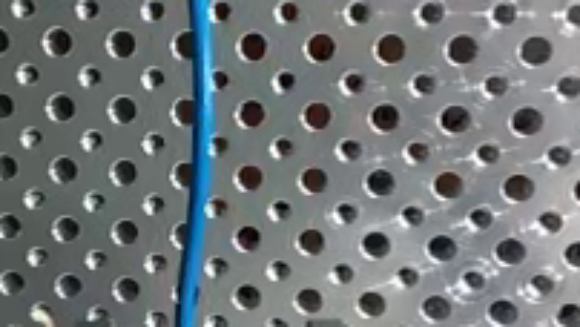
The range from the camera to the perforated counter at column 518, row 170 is 26.8 cm.
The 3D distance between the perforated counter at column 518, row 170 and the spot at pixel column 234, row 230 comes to 8.7 cm.
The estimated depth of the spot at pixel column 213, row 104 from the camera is 26.7 cm.
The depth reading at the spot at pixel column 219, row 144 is 27.5 cm.
